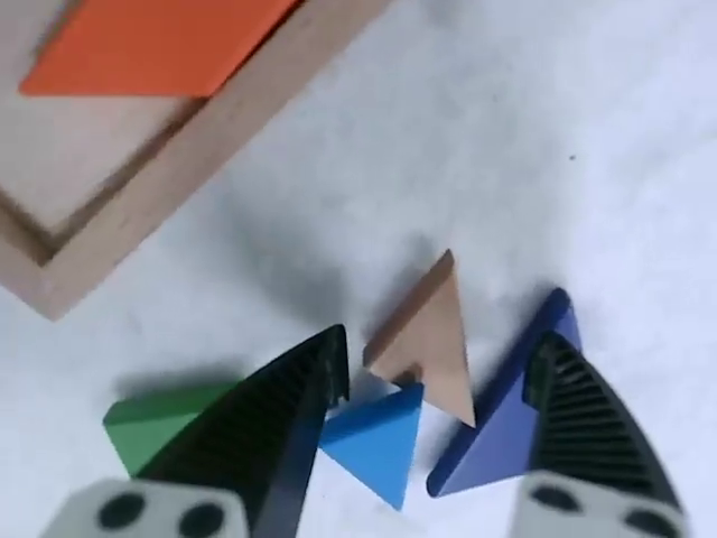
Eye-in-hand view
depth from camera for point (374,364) 11.5 cm from the camera.
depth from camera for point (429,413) 13.3 cm from the camera.
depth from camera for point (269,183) 10.6 cm from the camera.
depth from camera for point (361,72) 9.9 cm from the camera.
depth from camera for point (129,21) 8.4 cm from the camera.
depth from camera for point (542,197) 11.1 cm from the camera.
